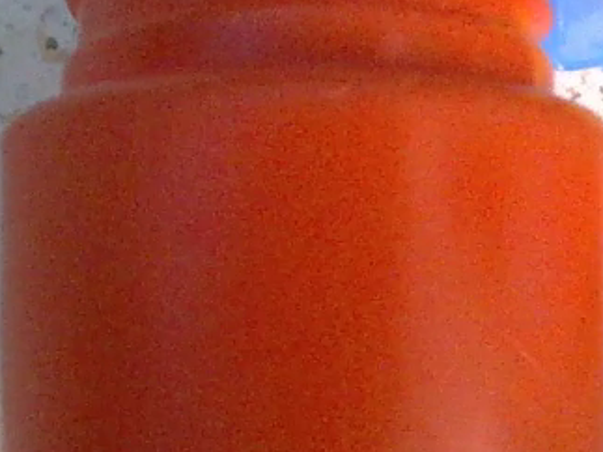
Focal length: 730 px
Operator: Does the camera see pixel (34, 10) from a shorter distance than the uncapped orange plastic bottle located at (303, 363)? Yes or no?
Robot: no
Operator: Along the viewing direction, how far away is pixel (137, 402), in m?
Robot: Approximately 0.050 meters.
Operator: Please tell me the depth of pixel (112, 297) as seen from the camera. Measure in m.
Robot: Somewhere near 0.051 meters.
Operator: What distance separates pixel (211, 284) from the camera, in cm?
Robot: That's 4.9 centimeters.
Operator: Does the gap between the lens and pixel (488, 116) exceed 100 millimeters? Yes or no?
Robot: no
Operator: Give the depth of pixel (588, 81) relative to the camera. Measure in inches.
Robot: It's roughly 5.4 inches from the lens.
